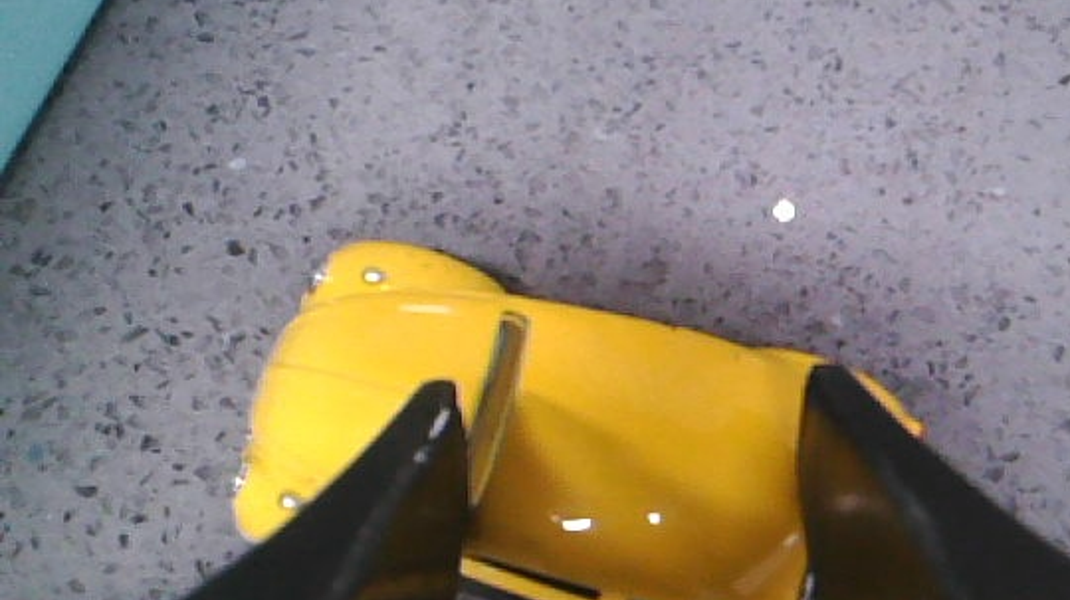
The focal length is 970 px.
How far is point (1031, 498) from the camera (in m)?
0.163
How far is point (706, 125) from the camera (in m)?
0.183
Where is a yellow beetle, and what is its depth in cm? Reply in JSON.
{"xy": [631, 458], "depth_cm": 11.7}
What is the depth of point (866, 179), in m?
0.181
